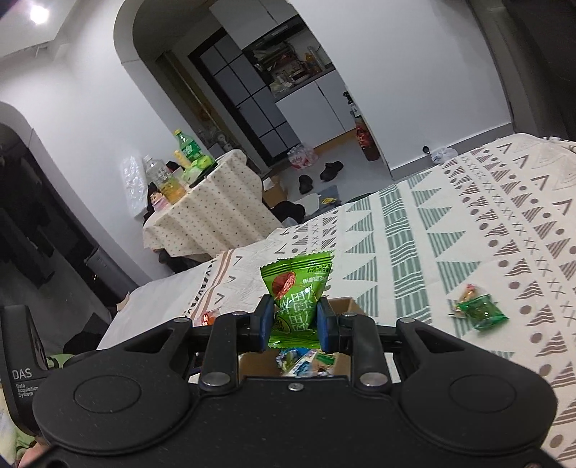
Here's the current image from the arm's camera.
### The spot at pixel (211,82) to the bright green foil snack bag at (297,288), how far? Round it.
3.6 m

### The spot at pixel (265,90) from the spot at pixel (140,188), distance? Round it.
2.1 m

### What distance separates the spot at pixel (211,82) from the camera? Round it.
3.0 m

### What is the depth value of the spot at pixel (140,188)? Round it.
1.7 m

